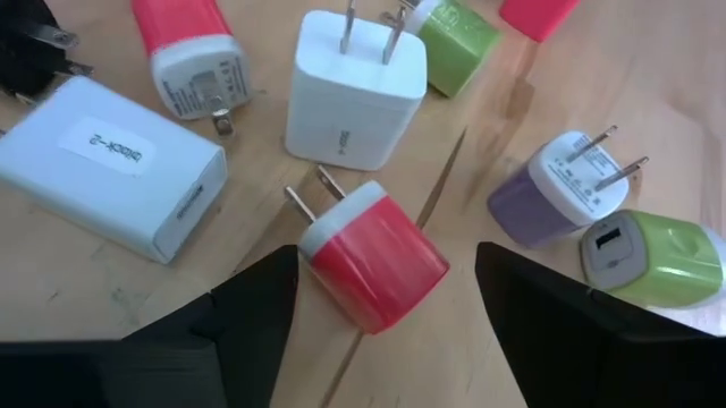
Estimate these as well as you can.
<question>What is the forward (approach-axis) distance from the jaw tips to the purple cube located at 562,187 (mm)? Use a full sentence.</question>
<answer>The axial distance from the jaws to the purple cube located at 562,187 is 17mm.</answer>
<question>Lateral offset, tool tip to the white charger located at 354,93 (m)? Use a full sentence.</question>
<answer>In the left-right direction, the white charger located at 354,93 is displaced from the claw by 0.013m to the left.</answer>
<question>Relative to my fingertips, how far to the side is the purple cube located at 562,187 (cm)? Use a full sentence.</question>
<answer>The left/right gap between the gripper fingers and the purple cube located at 562,187 measures 5.3cm to the right.</answer>
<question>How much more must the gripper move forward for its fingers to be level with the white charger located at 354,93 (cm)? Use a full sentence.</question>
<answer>Along the gripper's pointing direction, the white charger located at 354,93 lies ahead of the fingertips by 1.6cm.</answer>
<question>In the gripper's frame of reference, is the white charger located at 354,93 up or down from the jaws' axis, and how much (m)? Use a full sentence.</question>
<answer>The up/down offset of the white charger located at 354,93 from the tool axis, in the gripper's frame, is 0.047m up.</answer>
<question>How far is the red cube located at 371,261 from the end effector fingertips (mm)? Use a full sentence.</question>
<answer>The red cube located at 371,261 sits 11mm from the gripper's fingertips.</answer>
